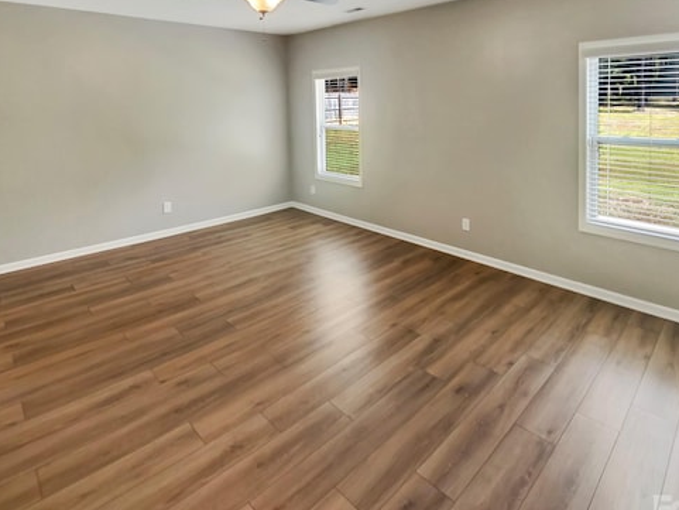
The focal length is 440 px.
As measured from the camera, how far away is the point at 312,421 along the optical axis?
235 cm

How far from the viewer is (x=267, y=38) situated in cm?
622

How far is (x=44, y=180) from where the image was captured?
470cm

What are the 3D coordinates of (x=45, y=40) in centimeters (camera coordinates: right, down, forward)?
(-298, -219, 446)

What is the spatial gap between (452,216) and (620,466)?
3.12m

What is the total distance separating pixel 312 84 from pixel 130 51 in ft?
7.73

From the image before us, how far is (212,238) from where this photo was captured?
5.64m

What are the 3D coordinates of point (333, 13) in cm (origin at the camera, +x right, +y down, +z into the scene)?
(-6, -270, 482)

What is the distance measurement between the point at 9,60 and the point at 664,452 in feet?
19.6

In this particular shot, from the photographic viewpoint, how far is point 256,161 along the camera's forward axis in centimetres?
651

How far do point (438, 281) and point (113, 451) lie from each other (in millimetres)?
2898

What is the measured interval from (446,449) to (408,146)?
146 inches

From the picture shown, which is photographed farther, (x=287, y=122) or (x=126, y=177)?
(x=287, y=122)

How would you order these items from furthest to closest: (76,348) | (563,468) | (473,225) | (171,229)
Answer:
(171,229), (473,225), (76,348), (563,468)

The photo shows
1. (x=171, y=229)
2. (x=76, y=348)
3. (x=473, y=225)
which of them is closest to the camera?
(x=76, y=348)

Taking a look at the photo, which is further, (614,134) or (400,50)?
(400,50)

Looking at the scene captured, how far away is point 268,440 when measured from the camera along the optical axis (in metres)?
2.23

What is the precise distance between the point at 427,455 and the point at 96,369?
212 centimetres

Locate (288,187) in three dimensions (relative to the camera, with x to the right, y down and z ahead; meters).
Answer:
(-0.81, -1.10, 7.03)

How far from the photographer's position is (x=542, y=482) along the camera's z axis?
194 cm

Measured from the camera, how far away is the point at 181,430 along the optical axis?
2.32 meters

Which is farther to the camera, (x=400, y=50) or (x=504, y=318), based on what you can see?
(x=400, y=50)

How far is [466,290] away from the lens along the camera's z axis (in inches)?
155
